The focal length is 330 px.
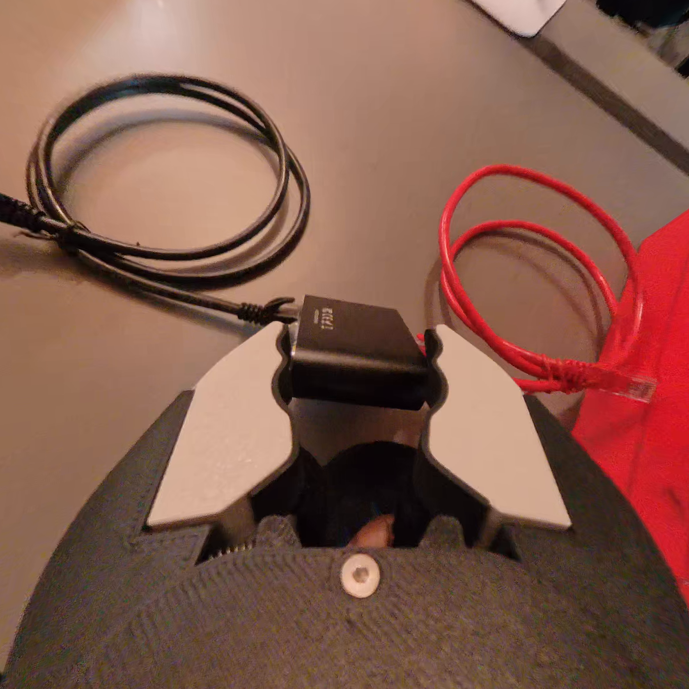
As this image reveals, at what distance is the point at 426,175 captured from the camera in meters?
0.24

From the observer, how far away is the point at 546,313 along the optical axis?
0.23 metres

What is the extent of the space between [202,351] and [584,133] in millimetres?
398

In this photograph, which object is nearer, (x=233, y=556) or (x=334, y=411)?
(x=233, y=556)

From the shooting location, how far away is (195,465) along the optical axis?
0.07 m

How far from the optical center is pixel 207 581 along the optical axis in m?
0.05

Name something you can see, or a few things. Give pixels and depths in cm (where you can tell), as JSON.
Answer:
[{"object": "coiled red ethernet cord", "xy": [533, 274]}, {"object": "broad grey tabletop", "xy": [393, 81], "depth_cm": 26.9}, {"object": "small black rectangular switch", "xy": [355, 354], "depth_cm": 11.7}, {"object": "coiled black ethernet cord", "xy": [159, 167]}]

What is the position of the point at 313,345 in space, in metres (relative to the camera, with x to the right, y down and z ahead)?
(-0.011, 0.000, 0.118)

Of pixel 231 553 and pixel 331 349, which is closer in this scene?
pixel 231 553

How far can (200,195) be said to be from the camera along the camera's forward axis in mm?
196

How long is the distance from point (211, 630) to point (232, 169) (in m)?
0.22

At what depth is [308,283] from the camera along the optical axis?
193 millimetres

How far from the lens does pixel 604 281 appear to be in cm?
23.7

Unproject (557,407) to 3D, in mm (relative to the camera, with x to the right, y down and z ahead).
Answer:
(137, 39, 205)

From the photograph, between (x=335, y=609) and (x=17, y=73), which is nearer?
(x=335, y=609)

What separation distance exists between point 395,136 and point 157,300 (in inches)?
8.06

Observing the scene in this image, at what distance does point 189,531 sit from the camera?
61 millimetres

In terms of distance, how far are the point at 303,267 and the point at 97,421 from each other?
124mm
